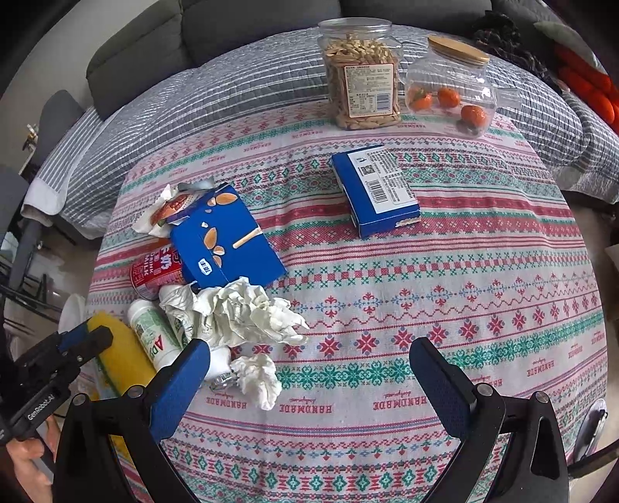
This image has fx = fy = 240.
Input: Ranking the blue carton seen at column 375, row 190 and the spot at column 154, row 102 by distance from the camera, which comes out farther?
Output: The spot at column 154, row 102.
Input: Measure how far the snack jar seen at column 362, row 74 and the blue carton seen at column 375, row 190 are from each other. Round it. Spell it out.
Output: Fifteen centimetres.
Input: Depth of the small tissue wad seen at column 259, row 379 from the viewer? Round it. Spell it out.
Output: Sixteen centimetres.
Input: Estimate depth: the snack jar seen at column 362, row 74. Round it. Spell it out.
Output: Nineteen centimetres.
